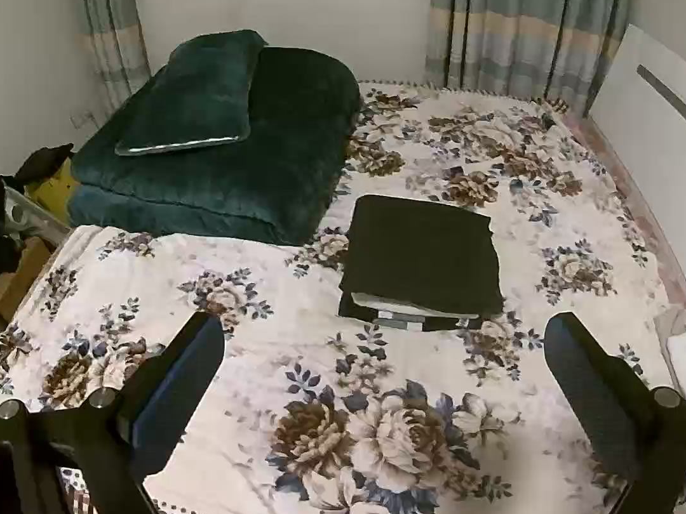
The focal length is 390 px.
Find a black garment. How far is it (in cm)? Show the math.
Position in the image: (430, 255)
Endpoints: (348, 244), (498, 266)
Size in the image = sqrt((498 - 348)^2 + (266 - 244)^2) = 152 px
Physical size: about 30.4 cm
Distance = focal length * physical size / size in the image = 390 * 30.4 / 152 = 78.0 cm
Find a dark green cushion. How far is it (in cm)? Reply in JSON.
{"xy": [197, 97], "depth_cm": 96.1}
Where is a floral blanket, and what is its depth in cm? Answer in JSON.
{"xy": [338, 447], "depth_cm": 54.7}
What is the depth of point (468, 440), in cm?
55.9
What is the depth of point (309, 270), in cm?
83.4
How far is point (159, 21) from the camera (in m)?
1.590
